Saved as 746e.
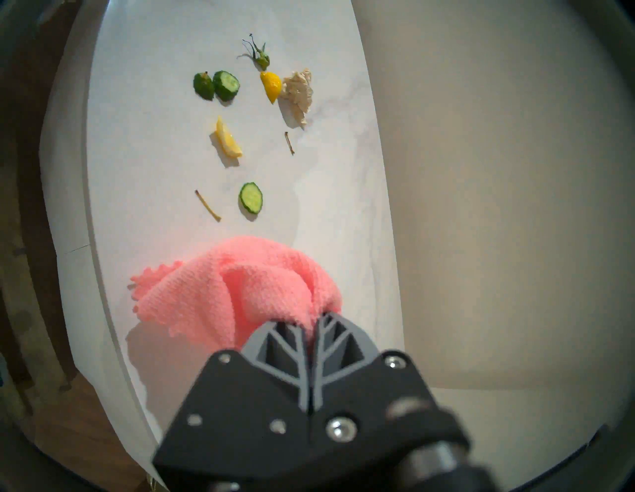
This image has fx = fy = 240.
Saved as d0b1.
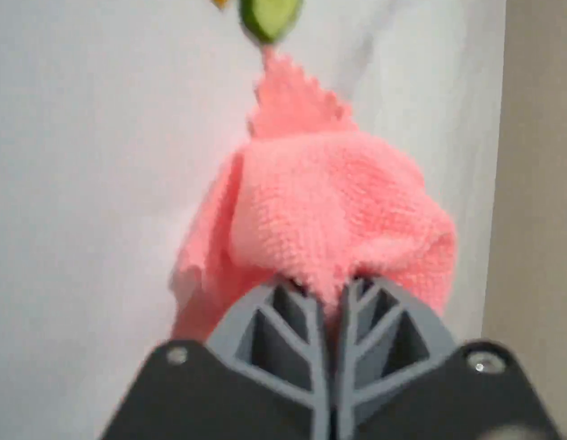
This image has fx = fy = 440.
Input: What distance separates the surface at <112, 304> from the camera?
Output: About 10.8 centimeters.
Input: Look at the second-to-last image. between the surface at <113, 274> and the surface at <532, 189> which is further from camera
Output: Looks like the surface at <532, 189>.
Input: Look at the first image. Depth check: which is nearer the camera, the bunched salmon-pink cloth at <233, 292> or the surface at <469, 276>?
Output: The bunched salmon-pink cloth at <233, 292> sits closer.
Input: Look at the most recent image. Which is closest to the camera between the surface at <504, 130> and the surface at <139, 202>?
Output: the surface at <139, 202>
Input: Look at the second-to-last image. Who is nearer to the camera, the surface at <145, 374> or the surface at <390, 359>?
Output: That's the surface at <390, 359>.
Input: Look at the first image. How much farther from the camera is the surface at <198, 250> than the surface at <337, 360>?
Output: It's 9.2 centimeters deeper.
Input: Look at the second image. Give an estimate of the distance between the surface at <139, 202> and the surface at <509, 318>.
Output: roughly 104.2 centimeters
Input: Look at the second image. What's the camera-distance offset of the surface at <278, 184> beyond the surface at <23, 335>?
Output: By about 2.7 centimeters.
